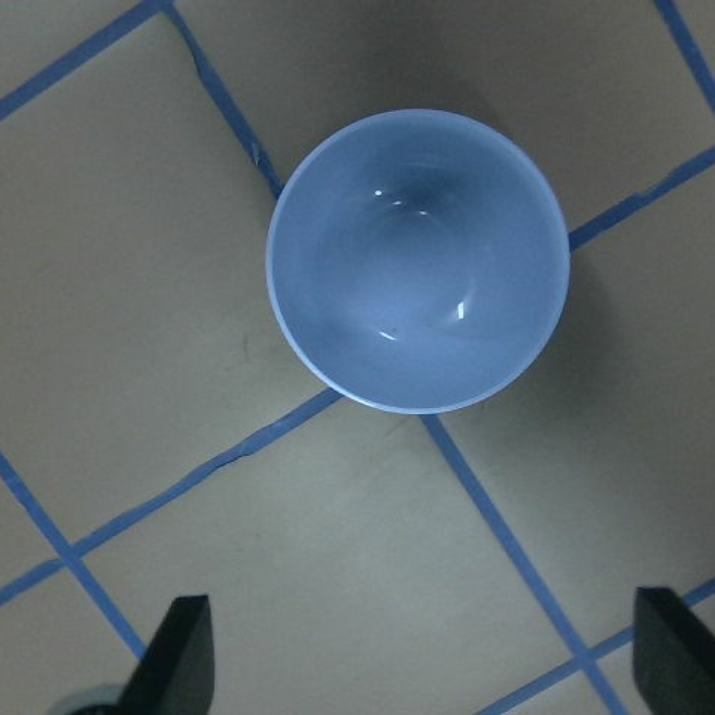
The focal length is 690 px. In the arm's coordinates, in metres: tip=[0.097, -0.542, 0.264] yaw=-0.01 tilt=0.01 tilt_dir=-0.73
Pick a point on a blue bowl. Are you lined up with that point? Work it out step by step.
Blue bowl: pixel (417, 245)
Spot straight below the gripper: (385, 403)
Error right in the image ≈ 0.020 m
Error up in the image ≈ 0.094 m
Image right, in the arm's axes = (cos(yaw), sin(yaw)) = (cos(-0.01), sin(-0.01)) = (1.000, -0.010)
Image up, in the arm's axes = (-sin(yaw), cos(yaw)) = (0.010, 1.000)
Move = error right * image right + error up * image up = 0.020 * (1.000, -0.010) + 0.094 * (0.010, 1.000) = (0.021, 0.094) m
Target = tip + move = (0.097, -0.542) + (0.021, 0.094) = (0.118, -0.448) m
Distance to move = sqrt(0.021^2 + 0.094^2) = 0.096 m
Lined up (within 0.02 m)? 0.096 >= 0.02, so no
